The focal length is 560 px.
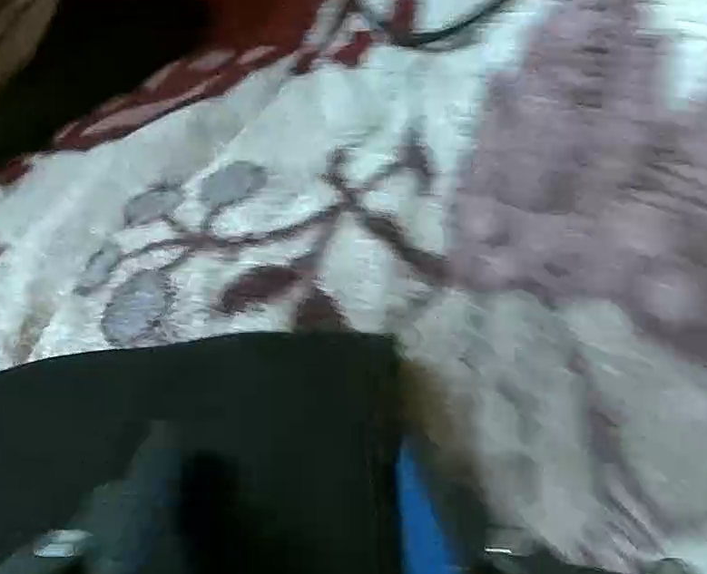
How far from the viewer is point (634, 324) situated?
0.095 metres

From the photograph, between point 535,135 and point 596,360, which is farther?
point 535,135

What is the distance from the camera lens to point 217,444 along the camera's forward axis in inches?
4.59

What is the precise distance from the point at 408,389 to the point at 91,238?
0.134 meters

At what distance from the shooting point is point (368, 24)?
214 millimetres

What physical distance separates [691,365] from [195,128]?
20.4 centimetres

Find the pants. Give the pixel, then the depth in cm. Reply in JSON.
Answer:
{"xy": [105, 423], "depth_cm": 12.6}

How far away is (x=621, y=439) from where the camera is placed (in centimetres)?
9.4

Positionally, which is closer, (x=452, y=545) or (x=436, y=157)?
(x=452, y=545)

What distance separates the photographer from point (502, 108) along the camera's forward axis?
140 millimetres

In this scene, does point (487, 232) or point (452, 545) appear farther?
point (487, 232)

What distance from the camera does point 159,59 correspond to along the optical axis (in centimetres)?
27.7

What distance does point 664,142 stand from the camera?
0.298 ft

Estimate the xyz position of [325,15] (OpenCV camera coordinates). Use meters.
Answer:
(-0.010, -0.125, 0.236)

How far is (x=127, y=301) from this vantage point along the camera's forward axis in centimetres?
17.0

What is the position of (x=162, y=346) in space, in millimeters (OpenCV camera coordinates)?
(-51, 16, 142)

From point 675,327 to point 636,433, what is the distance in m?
0.020

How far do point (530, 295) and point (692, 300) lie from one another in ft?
0.151
